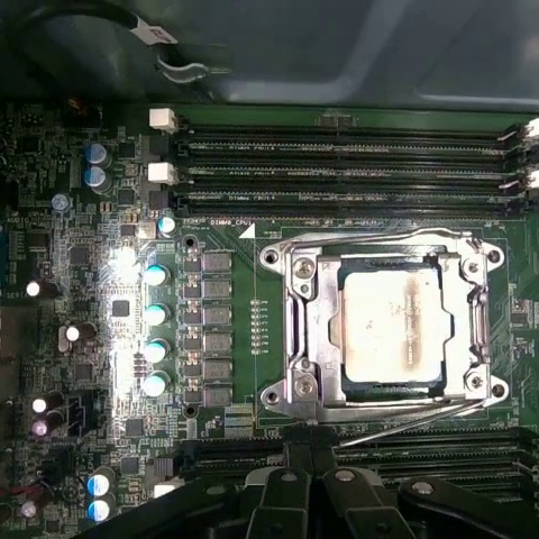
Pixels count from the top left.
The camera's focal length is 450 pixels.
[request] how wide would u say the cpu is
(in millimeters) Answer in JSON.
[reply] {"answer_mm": 46}
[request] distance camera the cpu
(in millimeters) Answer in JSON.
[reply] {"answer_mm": 177}
